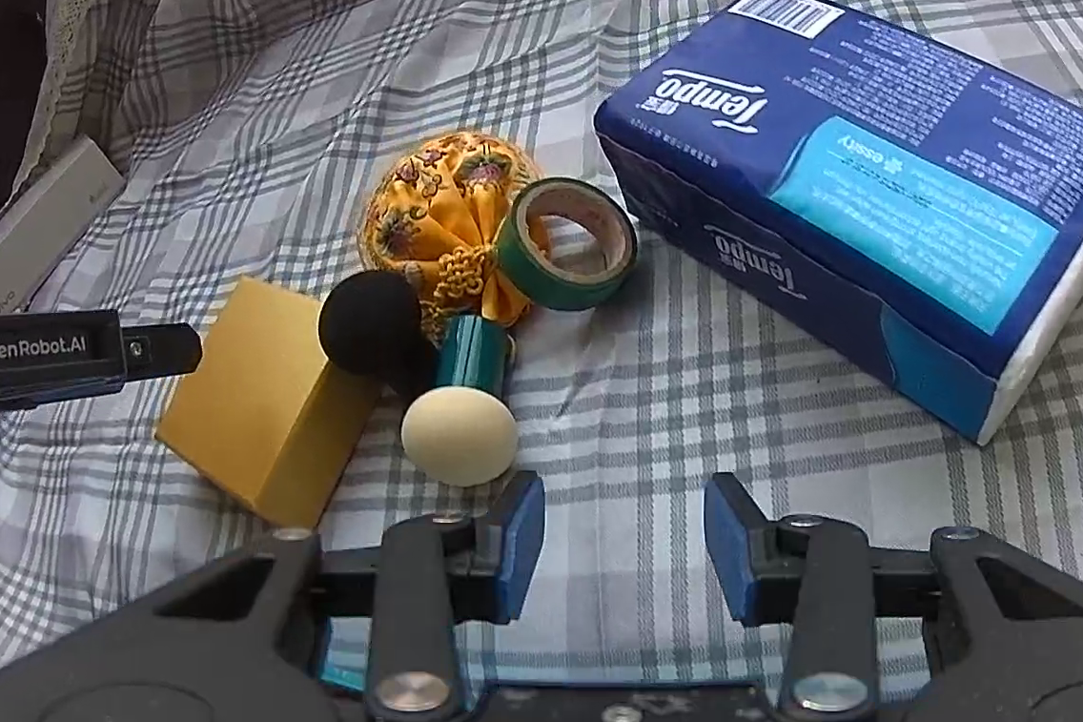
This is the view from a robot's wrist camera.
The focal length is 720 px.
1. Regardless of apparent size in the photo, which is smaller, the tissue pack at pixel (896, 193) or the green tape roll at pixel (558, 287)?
the green tape roll
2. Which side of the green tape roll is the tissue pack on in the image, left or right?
right
